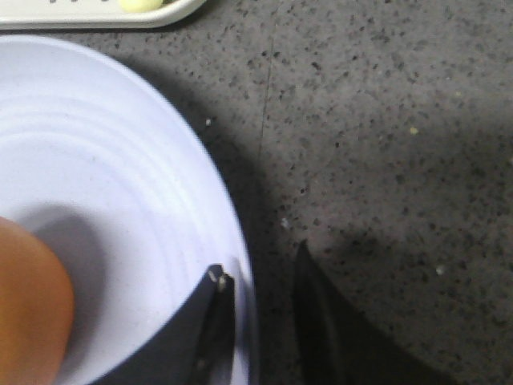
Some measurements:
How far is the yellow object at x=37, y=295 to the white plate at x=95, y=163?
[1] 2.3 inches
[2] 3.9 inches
1
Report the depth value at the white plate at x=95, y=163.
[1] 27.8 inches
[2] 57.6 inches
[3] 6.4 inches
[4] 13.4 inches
3
